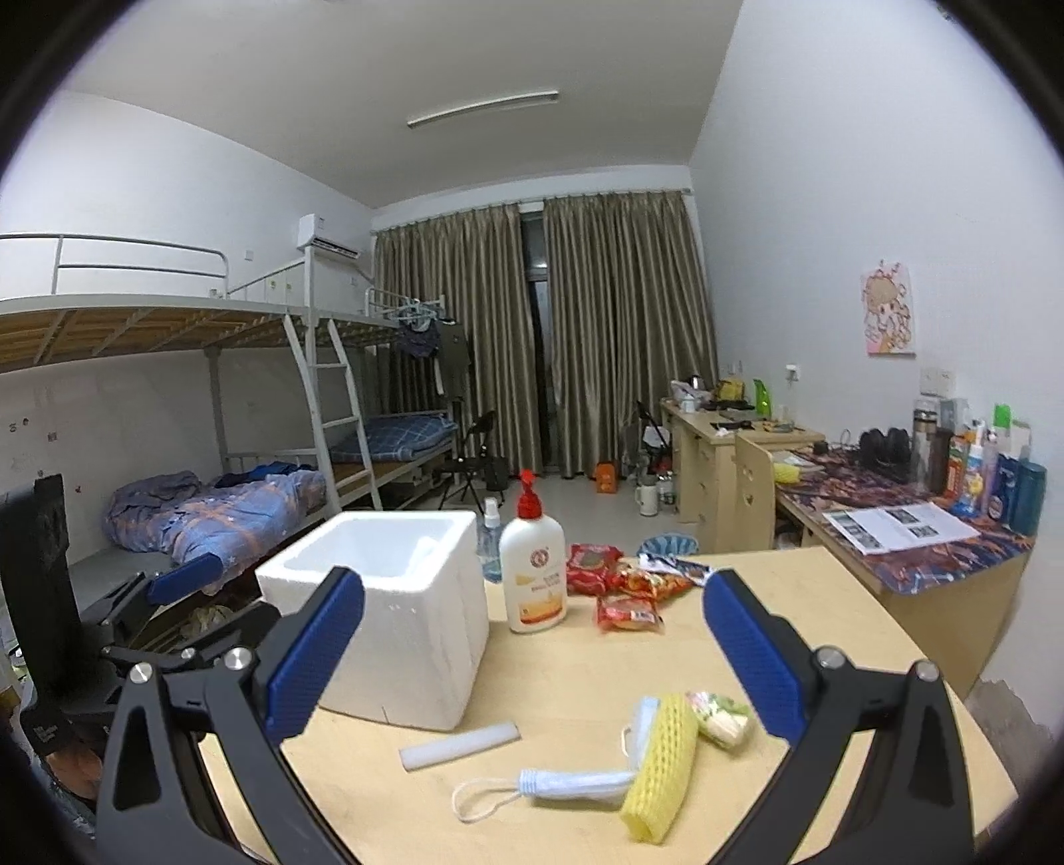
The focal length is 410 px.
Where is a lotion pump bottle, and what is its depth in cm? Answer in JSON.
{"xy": [532, 571], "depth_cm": 42.4}
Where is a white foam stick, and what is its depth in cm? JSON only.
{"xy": [460, 748], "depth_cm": 27.1}
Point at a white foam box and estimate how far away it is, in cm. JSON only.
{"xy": [398, 599], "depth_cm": 26.0}
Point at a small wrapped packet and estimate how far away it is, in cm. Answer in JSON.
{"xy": [721, 718], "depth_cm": 24.1}
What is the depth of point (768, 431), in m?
1.57
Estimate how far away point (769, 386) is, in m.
2.04
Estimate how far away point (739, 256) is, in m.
2.21
